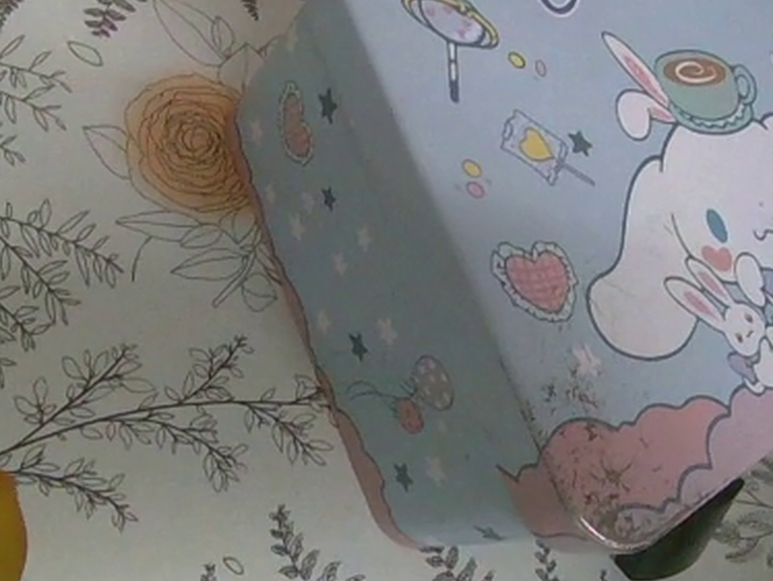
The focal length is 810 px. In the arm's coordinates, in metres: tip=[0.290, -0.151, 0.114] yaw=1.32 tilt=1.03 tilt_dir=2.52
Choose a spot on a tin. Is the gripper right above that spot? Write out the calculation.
Tin: pixel (608, 228)
Where the gripper would land: (181, 556)
Error right in the picture ≈ 0.058 m
Error up in the picture ≈ 0.058 m
Picture right, in the arm's axes = (cos(yaw), sin(yaw)) = (cos(1.32), sin(1.32)) = (0.248, 0.969)
Picture up, in the arm's axes = (-sin(yaw), cos(yaw)) = (-0.969, 0.248)
Move = error right · picture right + error up · picture up = 0.058 · (0.248, 0.969) + 0.058 · (-0.969, 0.248) = (-0.042, 0.071) m
Target = tip + move = (0.290, -0.151) + (-0.042, 0.071) = (0.248, -0.080) m
Distance to move = √((-0.042)² + 0.071²) = 0.082 m
Lined up (within 0.02 m)? 0.082 ≥ 0.02, so no
